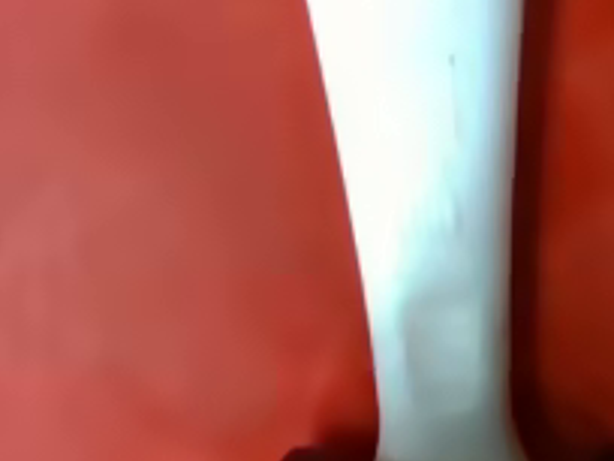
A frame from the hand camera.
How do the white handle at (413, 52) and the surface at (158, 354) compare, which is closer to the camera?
the white handle at (413, 52)
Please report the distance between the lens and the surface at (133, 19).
approx. 7.9 cm
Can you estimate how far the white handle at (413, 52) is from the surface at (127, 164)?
approx. 2.7 cm
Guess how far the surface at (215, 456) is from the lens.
approx. 10.0 cm
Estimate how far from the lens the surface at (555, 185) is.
approx. 7.9 cm
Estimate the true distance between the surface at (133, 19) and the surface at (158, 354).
approx. 3.2 cm
